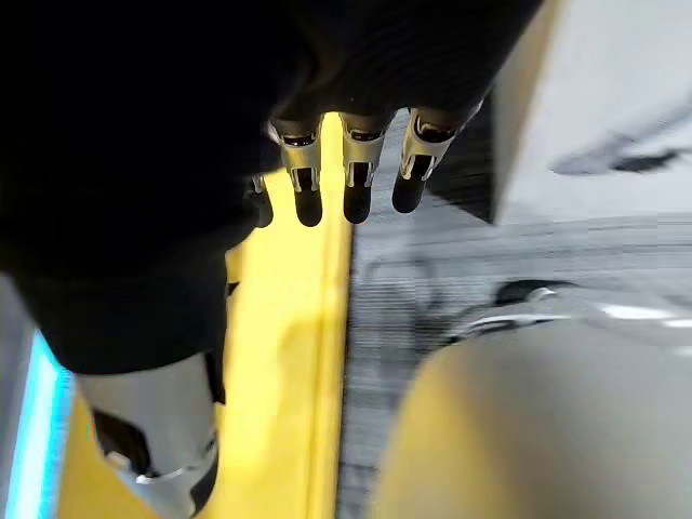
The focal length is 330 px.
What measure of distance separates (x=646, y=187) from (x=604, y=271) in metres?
0.125

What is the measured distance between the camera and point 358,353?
1.912ft

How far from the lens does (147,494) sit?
0.065 metres

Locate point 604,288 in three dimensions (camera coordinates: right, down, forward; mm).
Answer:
(385, 23, 455)

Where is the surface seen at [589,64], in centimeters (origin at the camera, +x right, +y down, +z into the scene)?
(17.3, -14.1, 21.5)

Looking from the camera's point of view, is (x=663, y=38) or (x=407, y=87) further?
(x=663, y=38)

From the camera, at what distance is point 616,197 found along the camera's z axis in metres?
0.420

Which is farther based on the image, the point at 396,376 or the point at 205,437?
the point at 396,376

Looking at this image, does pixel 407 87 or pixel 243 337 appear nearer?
pixel 407 87

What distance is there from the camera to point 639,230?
0.449 m

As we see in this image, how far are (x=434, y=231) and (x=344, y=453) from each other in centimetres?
41.3

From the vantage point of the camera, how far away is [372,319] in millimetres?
583

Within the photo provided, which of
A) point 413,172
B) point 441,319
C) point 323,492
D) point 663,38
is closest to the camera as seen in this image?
point 413,172

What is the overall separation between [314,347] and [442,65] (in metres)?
0.356

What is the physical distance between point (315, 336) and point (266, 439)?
13.5 centimetres

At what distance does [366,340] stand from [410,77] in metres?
0.545

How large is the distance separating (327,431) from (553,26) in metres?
0.407

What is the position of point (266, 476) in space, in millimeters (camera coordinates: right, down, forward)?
(-79, 240, 380)

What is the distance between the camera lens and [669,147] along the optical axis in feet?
0.988

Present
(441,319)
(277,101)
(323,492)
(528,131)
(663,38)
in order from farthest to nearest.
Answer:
(441,319) > (323,492) > (528,131) > (663,38) > (277,101)

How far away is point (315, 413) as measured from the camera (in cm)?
37.6

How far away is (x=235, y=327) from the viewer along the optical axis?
0.428 metres

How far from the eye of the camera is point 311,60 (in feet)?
0.166
